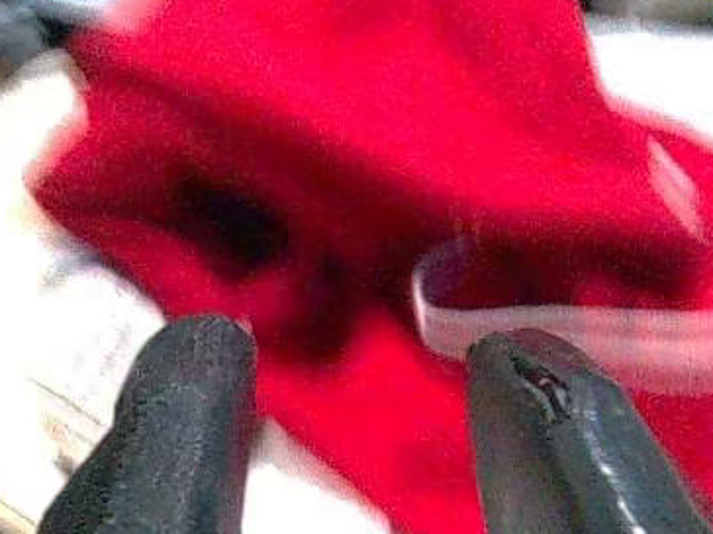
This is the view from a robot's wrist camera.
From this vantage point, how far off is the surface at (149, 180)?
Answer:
19.4cm
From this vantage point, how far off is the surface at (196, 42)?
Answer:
18.2cm
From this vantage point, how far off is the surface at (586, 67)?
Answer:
21.2cm
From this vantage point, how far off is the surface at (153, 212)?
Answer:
20.1cm
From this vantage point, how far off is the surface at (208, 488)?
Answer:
6.6cm
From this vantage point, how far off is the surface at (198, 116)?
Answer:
18.2cm
